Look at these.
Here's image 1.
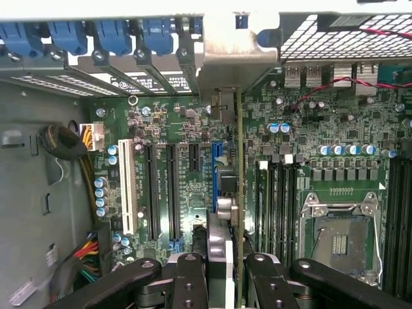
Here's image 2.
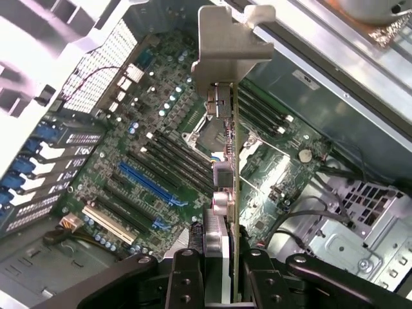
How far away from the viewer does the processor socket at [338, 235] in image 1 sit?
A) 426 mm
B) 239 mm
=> B
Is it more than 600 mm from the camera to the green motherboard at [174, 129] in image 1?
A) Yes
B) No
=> B
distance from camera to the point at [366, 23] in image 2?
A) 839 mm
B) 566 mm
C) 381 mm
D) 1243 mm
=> C
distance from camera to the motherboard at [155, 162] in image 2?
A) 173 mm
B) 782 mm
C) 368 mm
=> C
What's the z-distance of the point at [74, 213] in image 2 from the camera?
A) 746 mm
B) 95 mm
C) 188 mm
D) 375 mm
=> D
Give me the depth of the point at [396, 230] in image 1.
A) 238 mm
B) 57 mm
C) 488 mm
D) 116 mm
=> A
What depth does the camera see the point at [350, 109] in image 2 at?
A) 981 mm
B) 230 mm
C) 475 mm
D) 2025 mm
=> B
